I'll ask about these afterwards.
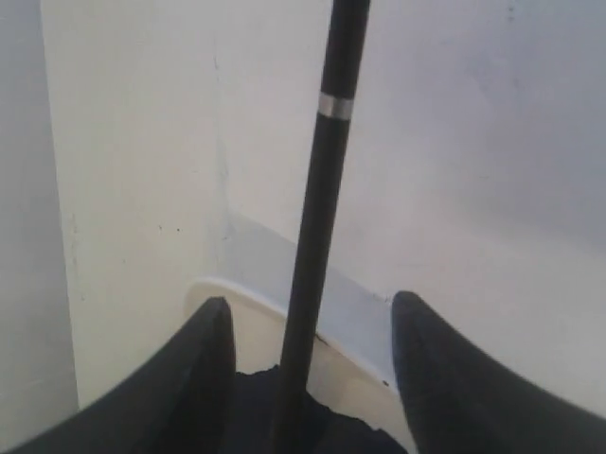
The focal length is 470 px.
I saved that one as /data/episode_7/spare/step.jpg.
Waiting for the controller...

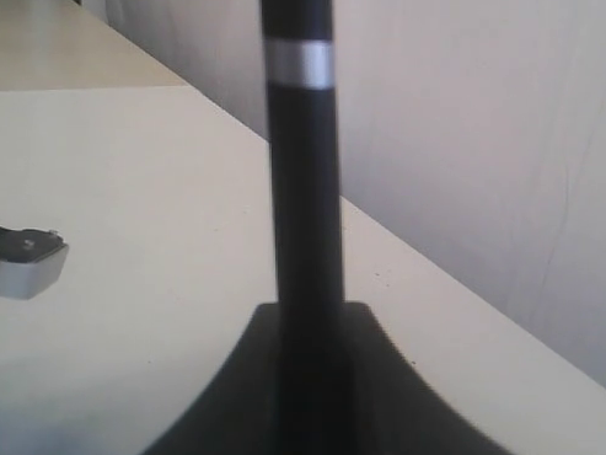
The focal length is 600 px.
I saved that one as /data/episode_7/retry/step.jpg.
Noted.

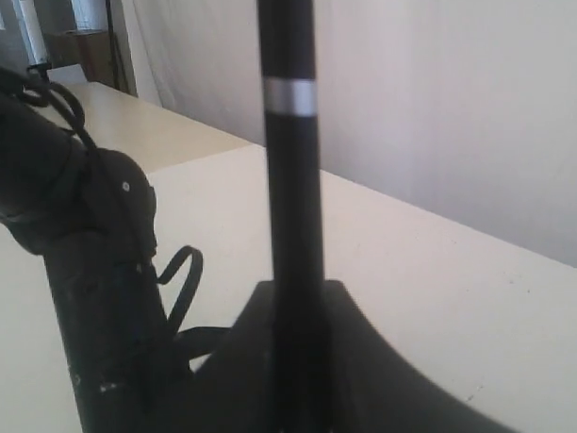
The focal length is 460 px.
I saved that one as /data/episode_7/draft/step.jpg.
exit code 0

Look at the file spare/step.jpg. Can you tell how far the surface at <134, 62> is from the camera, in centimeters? Approximately 28.7cm.
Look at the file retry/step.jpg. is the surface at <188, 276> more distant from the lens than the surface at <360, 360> yep
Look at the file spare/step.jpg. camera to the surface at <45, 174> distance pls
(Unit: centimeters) Estimated at 50.6cm.
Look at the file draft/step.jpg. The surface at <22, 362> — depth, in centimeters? The depth is 45.3cm.
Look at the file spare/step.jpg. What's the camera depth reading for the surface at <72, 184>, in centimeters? The camera is 40.8cm from the surface at <72, 184>.
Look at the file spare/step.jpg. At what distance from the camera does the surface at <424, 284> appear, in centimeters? That's 16.4cm.
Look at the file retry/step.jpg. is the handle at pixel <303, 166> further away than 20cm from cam nope
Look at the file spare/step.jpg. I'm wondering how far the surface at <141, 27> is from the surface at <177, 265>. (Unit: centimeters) I'd say 14.4cm.
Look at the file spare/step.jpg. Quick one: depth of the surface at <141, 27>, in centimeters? It's about 27.2cm away.
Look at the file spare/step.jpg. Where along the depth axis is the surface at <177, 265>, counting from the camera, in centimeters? Maybe 29.7cm.
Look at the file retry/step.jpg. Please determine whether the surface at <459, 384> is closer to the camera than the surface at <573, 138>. yep
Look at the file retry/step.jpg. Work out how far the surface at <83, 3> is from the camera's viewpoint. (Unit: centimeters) It's about 201.5cm away.
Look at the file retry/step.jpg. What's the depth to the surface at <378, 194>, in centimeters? Its depth is about 89.7cm.
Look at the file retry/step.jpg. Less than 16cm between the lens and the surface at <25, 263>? nope
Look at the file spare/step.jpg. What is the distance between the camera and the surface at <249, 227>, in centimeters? That's 23.3cm.
